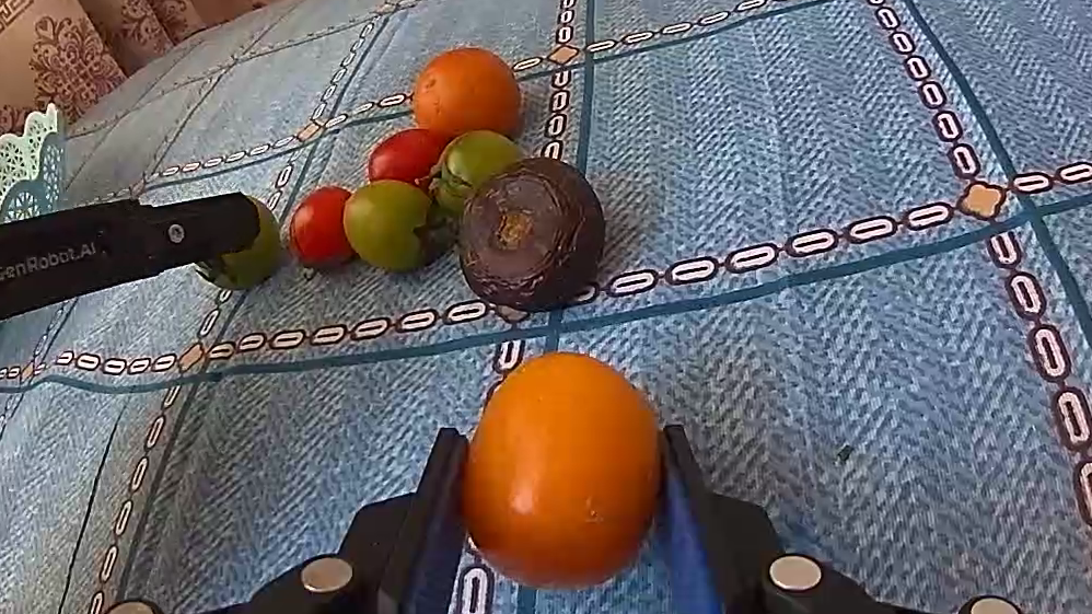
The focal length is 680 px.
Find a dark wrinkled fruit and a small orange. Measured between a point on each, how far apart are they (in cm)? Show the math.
Dark wrinkled fruit: at (533, 227), depth ≈ 17.0 cm
Small orange: at (564, 449), depth ≈ 10.0 cm
Gap across the image ≈ 3.9 cm
Depth gap = 17.0 − 10.0 = 7.0 cm
Total distance = √(gap across the image² + depth gap²) = √(3.9² + 7.0²) = 8.0 cm
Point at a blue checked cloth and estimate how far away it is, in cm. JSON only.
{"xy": [1001, 261], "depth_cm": 13.5}
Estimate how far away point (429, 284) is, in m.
0.201
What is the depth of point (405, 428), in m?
0.165
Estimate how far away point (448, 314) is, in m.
0.189
